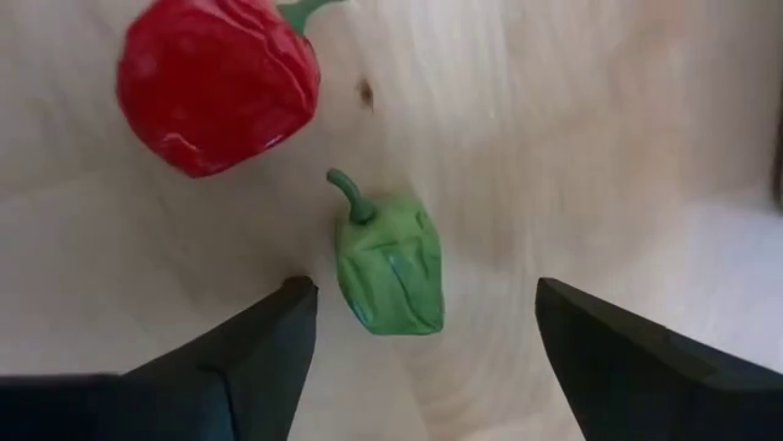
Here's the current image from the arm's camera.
[INFO] the green pepper near (392, 272) offset from gripper (L/R) (centimetres): left: 1.1
